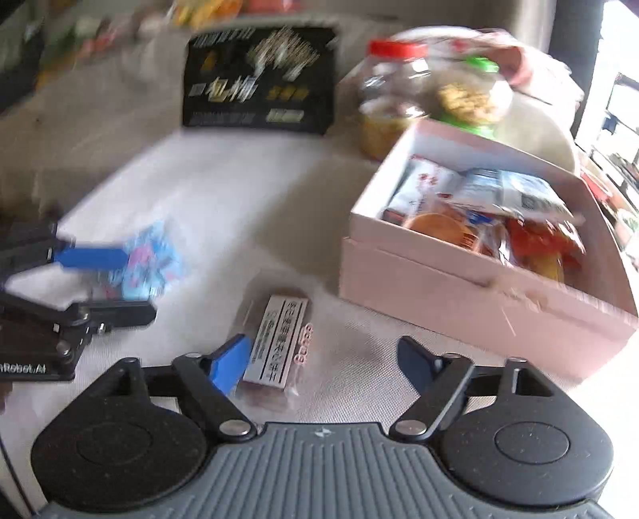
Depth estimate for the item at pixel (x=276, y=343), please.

169 millimeters

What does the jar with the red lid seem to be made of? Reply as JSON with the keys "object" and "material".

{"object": "jar with red lid", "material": "clear plastic or glass"}

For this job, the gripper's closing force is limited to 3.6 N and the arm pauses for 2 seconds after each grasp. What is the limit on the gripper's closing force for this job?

The gripper's closing force is limited to 3.6 N.

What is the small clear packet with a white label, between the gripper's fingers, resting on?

A table with a pale cloth

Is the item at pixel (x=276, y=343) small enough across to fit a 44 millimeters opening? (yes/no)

yes

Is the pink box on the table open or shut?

The pink box is open at the top.

